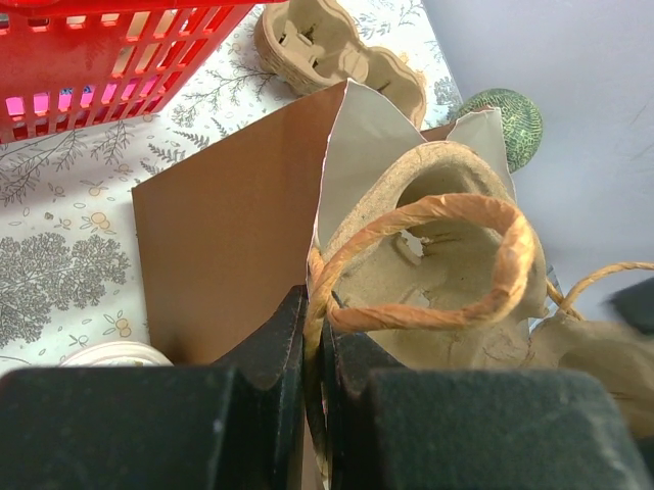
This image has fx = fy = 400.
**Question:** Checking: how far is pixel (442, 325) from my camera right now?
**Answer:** 10.0 centimetres

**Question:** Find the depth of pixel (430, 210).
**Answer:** 12.5 centimetres

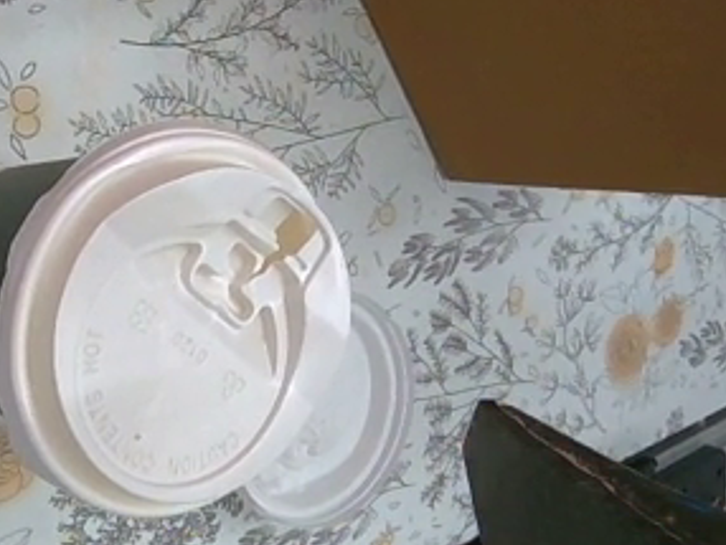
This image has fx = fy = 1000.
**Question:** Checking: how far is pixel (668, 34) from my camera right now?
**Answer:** 32.6 centimetres

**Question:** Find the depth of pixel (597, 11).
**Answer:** 33.6 centimetres

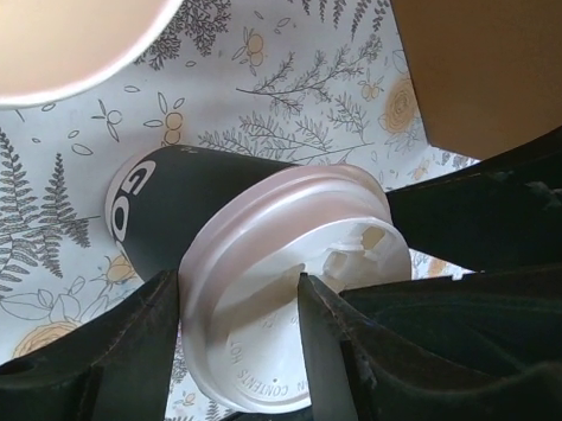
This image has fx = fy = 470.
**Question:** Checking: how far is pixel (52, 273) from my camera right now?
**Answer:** 21.2 centimetres

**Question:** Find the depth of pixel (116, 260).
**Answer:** 23.4 centimetres

